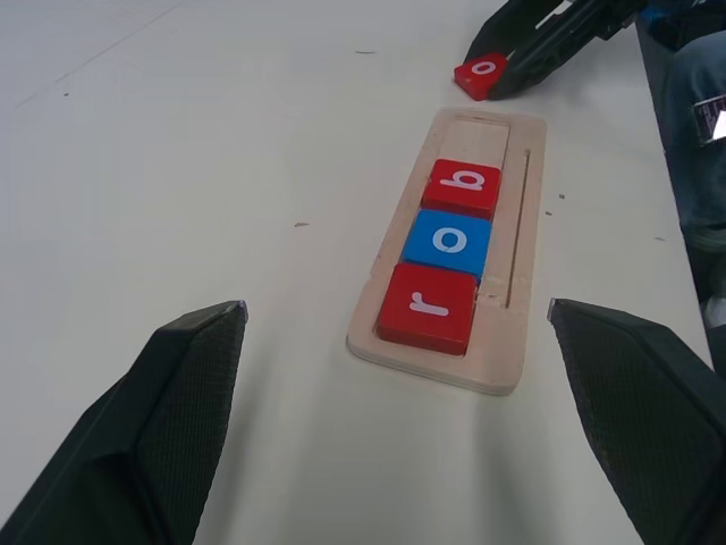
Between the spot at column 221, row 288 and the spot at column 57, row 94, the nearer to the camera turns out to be the spot at column 221, row 288.
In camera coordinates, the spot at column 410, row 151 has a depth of 25 centimeters.
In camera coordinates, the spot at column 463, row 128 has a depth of 26 centimeters.
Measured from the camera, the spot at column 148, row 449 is 6 centimeters away.
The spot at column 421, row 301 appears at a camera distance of 16 centimeters.
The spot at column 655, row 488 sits 7 centimeters from the camera.
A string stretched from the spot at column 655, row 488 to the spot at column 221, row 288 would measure 16 centimeters.
